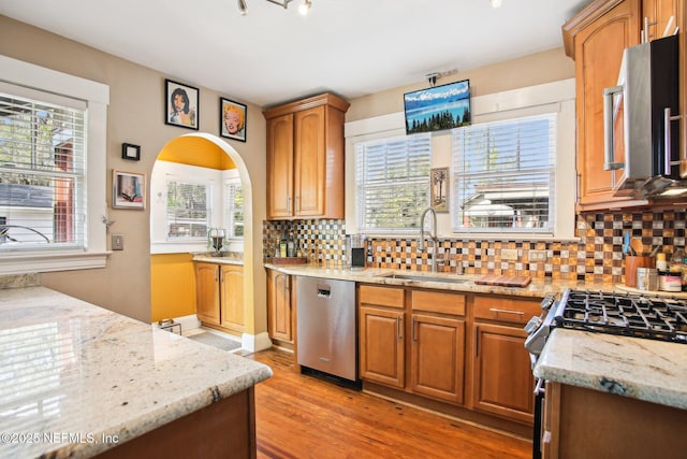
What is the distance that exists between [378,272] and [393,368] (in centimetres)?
80

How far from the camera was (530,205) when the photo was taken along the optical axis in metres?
2.63

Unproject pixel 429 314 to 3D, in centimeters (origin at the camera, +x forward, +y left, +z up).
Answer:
(246, -61, -59)

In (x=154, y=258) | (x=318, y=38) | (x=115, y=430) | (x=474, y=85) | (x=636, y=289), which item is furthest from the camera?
(x=154, y=258)

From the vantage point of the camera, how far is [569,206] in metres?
2.45

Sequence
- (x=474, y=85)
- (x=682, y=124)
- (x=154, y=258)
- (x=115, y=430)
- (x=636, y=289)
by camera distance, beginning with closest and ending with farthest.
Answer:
(x=115, y=430), (x=682, y=124), (x=636, y=289), (x=474, y=85), (x=154, y=258)

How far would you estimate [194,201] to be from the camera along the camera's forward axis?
4688 millimetres

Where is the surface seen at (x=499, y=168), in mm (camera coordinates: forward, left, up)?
(2738, -1220, 478)

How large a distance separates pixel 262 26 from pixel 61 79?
1411 mm

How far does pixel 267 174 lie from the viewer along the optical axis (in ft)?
12.6

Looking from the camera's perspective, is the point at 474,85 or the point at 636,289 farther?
the point at 474,85

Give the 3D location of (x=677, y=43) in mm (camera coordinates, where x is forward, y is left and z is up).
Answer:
(942, -899, 499)

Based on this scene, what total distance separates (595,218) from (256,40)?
2.64 meters

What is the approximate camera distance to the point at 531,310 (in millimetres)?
2088

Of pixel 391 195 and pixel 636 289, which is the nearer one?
pixel 636 289

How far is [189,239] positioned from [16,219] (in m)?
2.38

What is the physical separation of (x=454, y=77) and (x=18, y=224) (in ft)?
10.9

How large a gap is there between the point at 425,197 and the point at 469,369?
4.75ft

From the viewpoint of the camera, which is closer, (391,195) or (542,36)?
(542,36)

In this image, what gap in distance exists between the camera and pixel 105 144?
2.58 meters

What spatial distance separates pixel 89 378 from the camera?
33.9 inches

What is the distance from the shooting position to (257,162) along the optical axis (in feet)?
12.3

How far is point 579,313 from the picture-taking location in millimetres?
1363
